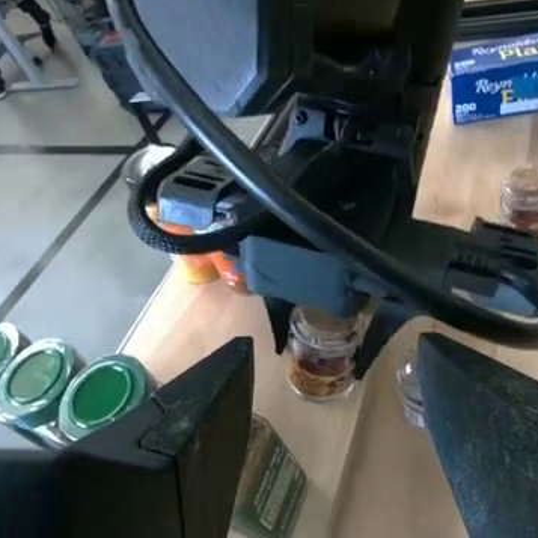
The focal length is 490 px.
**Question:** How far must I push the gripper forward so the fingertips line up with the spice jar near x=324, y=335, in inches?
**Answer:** roughly 4.8 inches

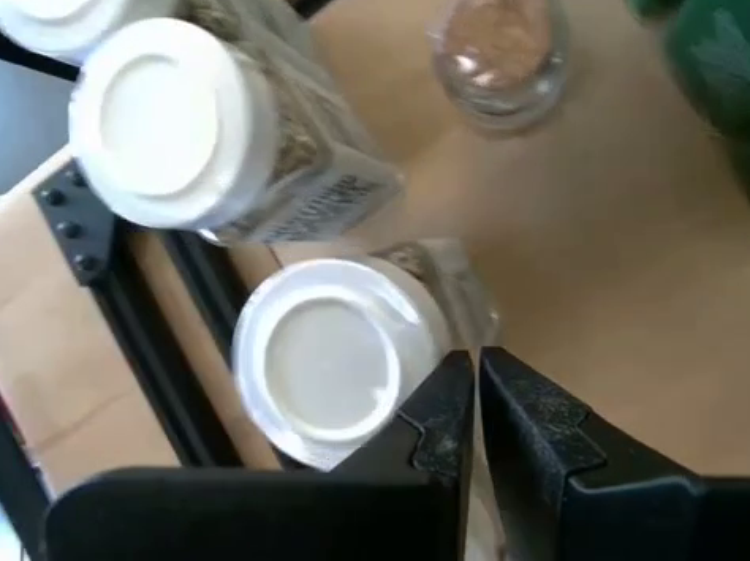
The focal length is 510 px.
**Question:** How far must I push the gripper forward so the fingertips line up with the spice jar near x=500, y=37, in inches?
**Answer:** roughly 2.2 inches

